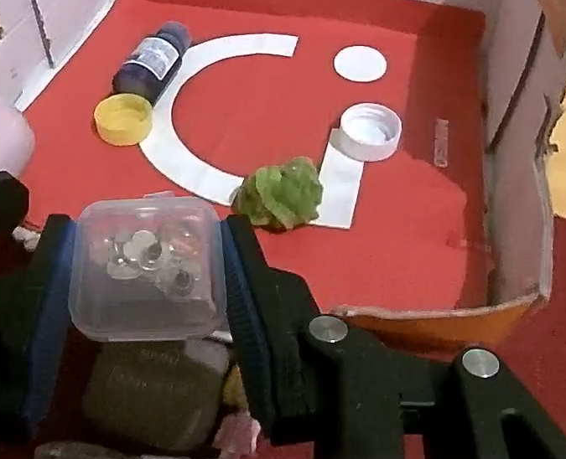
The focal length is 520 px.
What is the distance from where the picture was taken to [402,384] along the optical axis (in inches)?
3.26

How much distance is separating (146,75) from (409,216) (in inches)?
5.99

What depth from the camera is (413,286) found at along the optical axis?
0.693 ft

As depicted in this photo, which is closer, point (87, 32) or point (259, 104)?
point (259, 104)

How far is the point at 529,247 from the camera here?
0.18 metres

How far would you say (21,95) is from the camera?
27.1 cm

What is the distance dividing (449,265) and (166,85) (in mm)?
179

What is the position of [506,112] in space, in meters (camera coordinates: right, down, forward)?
(0.118, -0.052, 0.247)

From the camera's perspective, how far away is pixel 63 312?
95 mm

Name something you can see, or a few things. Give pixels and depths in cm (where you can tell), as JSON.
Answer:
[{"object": "small clear plastic box", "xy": [147, 265]}, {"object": "brownish pouch", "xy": [153, 394], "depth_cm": 17.7}]

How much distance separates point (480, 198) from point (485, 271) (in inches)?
1.81

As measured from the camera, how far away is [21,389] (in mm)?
70

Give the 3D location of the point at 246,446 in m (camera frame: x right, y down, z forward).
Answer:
(-0.008, 0.078, 0.173)

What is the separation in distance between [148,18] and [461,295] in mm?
263

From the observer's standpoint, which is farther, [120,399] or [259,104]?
[259,104]

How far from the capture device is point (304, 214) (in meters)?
0.22

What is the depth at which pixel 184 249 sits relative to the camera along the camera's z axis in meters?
0.11

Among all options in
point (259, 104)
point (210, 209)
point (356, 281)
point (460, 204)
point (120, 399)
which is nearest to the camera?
point (210, 209)
